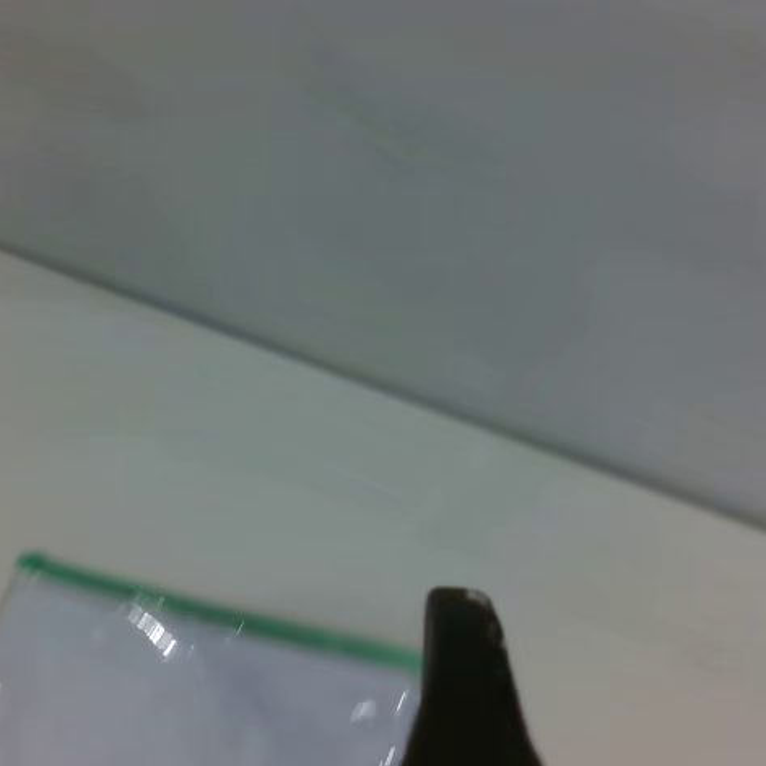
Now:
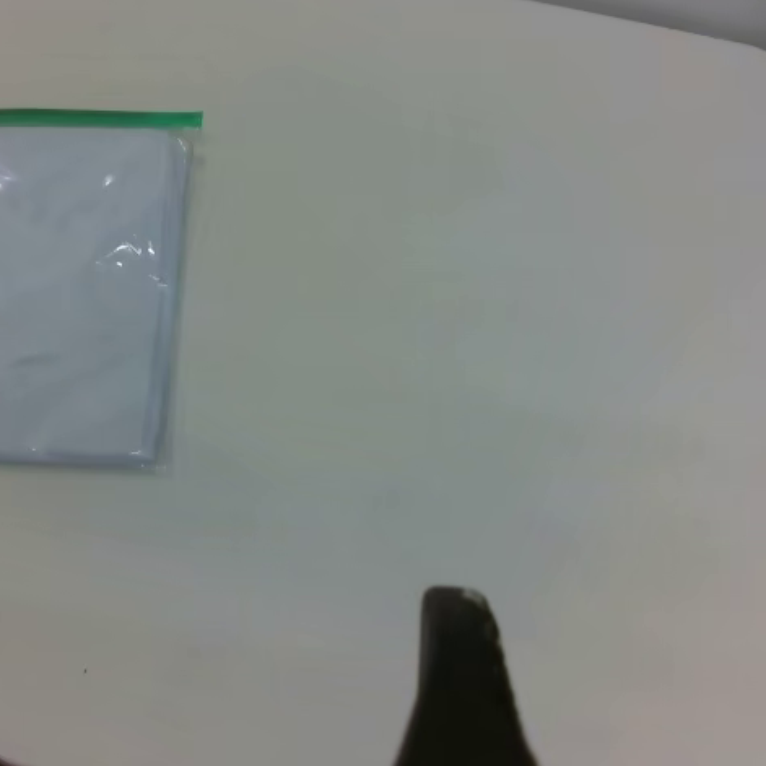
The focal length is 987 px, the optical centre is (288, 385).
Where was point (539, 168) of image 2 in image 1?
out of view
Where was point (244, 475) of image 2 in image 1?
out of view
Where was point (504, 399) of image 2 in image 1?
out of view
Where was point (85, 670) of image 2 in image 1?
out of view
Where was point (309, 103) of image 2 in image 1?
[552, 663]
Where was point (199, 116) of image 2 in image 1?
hidden
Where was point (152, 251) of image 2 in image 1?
out of view
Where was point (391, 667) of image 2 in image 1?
out of view
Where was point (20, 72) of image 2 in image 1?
[291, 582]
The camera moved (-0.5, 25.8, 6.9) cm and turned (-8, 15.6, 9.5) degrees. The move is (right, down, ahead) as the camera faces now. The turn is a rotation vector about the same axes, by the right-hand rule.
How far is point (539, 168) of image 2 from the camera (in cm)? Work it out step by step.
Match in image 1: out of view, so can't triangulate
Depth ≈ 63.1 cm
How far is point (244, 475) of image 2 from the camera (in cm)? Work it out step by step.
Match in image 1: out of view, so can't triangulate
Depth ≈ 50.7 cm
